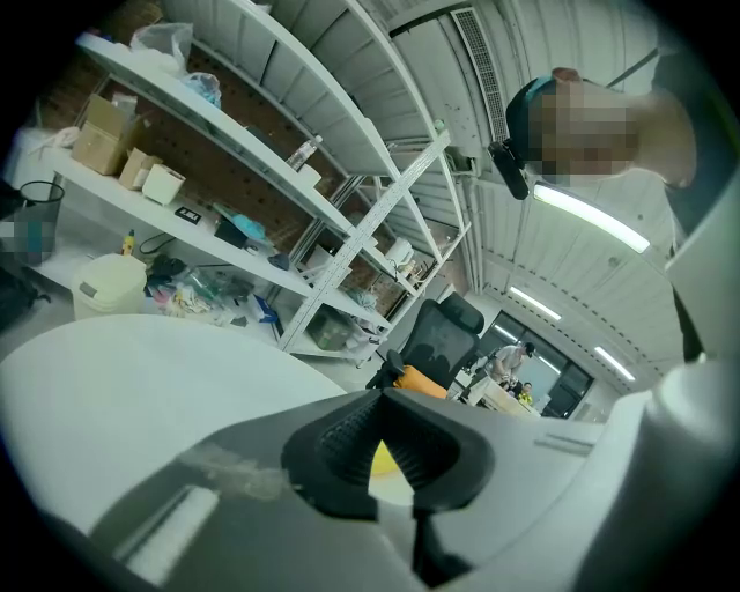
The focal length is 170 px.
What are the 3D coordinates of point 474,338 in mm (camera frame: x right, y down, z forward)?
(696, 261, 1111)

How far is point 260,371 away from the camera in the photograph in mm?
220

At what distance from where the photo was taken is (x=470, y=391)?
7.356ft

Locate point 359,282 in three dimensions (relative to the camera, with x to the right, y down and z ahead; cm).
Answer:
(-18.9, -21.5, 202.9)

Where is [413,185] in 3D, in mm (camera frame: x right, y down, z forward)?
(374, -1133, 1503)

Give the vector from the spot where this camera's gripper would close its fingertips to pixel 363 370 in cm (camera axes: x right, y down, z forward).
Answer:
(-13.3, 70.2, 170.0)

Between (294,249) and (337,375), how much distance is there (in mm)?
1108

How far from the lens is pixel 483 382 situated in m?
2.092

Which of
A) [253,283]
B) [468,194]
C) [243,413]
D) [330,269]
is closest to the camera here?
[243,413]

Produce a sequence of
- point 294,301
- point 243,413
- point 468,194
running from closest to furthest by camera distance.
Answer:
1. point 243,413
2. point 294,301
3. point 468,194

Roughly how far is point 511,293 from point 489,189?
308.3cm

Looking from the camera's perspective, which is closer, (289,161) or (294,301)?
(289,161)

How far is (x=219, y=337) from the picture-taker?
0.203 metres

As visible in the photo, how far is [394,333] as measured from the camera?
254.9 centimetres

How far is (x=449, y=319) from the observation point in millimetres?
1113

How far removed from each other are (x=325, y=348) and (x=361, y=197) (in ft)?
4.327

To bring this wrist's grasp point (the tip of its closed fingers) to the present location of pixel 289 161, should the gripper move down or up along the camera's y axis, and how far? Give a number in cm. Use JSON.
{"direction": "up", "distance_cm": 67.4}

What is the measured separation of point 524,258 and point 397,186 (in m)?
3.048

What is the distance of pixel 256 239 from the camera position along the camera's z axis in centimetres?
66.7

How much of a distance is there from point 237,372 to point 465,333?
1.227 meters

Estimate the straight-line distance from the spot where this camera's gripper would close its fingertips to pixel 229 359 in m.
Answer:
0.230

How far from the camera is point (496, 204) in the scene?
2.056 m

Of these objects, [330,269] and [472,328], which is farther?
[472,328]

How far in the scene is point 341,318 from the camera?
1438 mm

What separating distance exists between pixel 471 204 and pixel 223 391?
2.672 metres

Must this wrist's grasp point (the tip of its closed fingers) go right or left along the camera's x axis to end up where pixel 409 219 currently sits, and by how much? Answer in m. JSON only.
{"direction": "right", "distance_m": 0.267}
